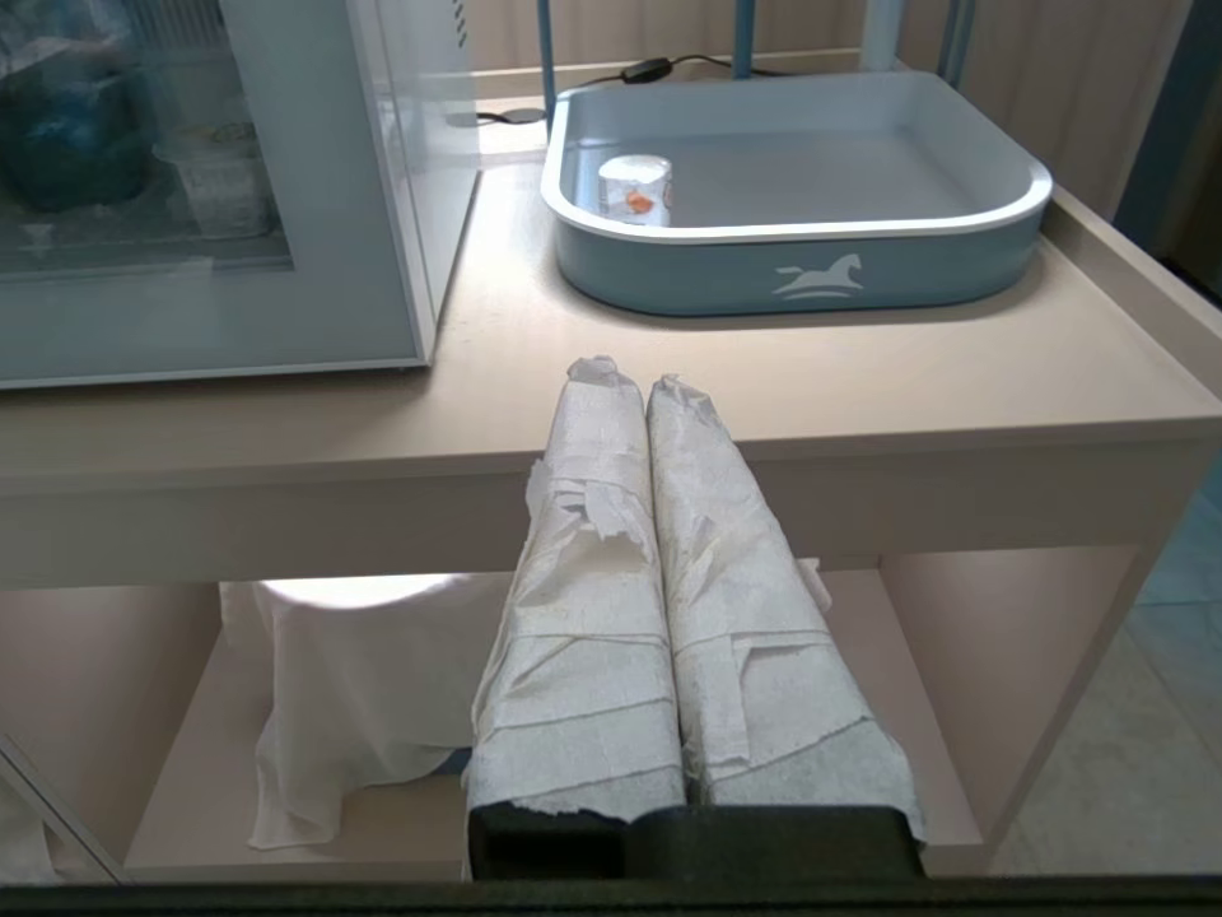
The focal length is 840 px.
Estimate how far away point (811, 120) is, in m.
0.78
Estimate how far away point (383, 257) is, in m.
0.45
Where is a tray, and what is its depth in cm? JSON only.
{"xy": [858, 195], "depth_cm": 67.6}
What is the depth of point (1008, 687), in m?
0.70
